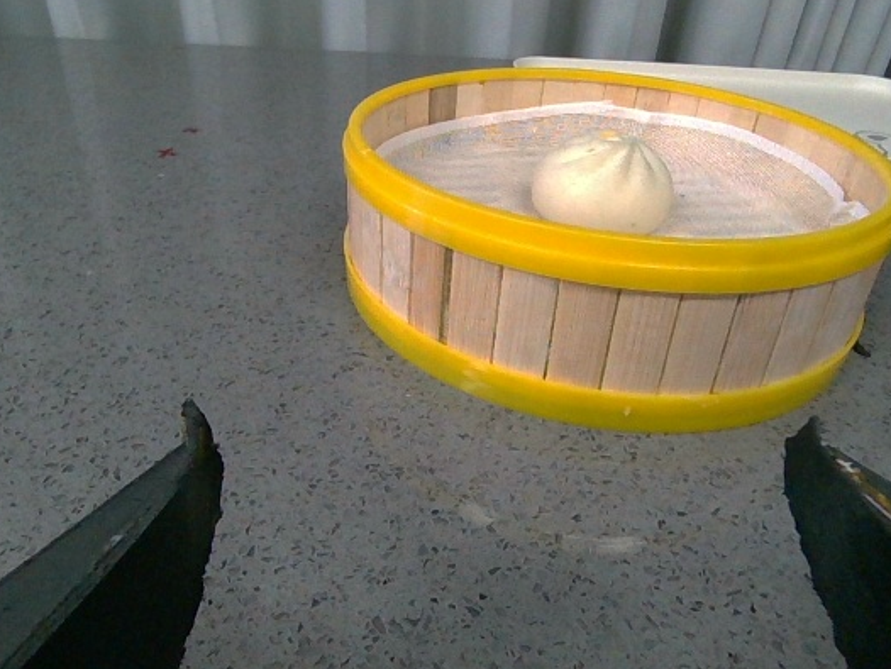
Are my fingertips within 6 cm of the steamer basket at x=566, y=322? no
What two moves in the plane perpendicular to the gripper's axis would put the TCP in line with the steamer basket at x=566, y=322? right: 3.0 cm, down: 3.4 cm
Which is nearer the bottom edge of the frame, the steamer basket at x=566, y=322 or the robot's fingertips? the robot's fingertips
